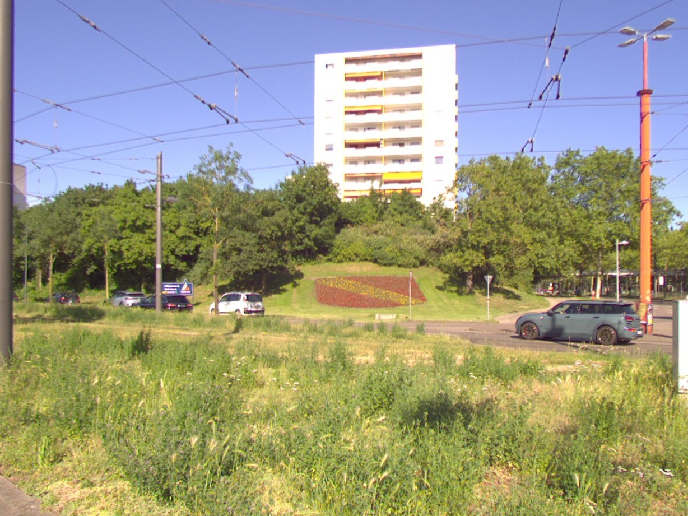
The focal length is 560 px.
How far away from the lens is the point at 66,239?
37.6 metres

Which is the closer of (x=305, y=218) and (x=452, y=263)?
(x=452, y=263)

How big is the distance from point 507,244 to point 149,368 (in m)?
42.3

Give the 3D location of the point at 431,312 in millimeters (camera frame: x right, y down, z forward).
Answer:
(6552, 3962, 41787)

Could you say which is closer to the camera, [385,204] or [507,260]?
[507,260]

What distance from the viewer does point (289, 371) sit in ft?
32.3

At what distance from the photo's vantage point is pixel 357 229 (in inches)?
2328

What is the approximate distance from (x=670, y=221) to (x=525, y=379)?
2870 inches

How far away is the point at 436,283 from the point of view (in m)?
50.1

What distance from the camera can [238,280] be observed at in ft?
145

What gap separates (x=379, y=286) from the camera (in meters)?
48.7

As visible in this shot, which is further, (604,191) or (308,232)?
(604,191)

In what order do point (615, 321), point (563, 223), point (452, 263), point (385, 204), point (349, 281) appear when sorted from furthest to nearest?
point (563, 223) > point (385, 204) > point (349, 281) > point (452, 263) > point (615, 321)

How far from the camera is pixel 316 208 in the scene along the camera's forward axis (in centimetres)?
5474

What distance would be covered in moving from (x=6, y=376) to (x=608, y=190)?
240ft

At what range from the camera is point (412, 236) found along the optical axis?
188ft

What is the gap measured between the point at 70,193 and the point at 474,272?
4446 centimetres

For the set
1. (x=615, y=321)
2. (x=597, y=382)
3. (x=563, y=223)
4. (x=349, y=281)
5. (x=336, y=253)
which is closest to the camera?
(x=597, y=382)

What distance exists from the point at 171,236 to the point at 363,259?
18867 millimetres

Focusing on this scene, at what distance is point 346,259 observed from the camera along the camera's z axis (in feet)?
178

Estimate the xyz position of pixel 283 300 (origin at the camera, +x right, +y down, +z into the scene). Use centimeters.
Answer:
(-498, 344, 4636)

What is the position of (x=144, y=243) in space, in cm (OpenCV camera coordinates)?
(-1899, -132, 5341)

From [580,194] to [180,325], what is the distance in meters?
63.3
